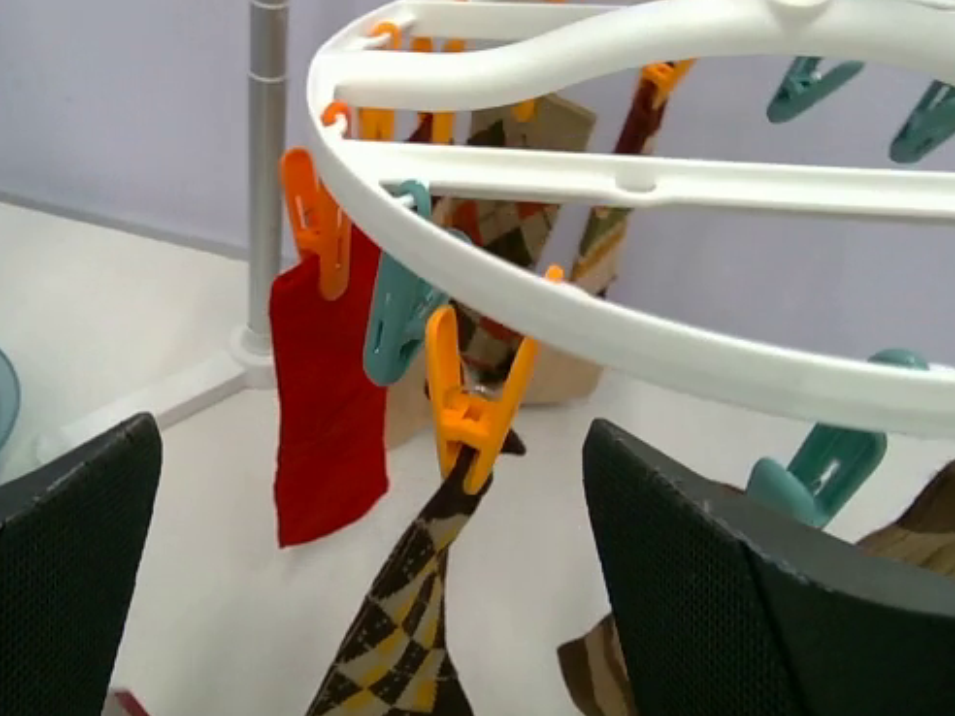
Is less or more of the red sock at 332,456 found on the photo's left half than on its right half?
more

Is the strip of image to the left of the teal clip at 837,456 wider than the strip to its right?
yes

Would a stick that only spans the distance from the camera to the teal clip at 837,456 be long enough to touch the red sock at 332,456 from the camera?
no

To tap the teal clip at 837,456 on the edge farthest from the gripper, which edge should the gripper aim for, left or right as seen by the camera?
right

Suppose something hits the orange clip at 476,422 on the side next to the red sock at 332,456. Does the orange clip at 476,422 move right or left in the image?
right

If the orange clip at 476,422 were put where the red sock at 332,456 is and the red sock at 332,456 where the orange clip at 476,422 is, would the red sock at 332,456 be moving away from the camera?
no

